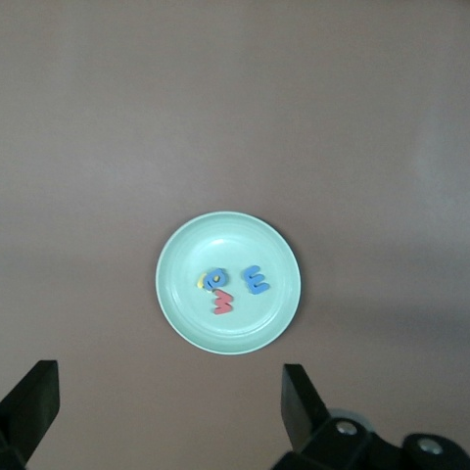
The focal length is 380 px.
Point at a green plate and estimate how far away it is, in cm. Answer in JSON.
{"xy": [232, 242], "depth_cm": 53.7}
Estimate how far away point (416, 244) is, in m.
0.496
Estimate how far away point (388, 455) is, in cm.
10.0
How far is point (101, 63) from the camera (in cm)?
55.9
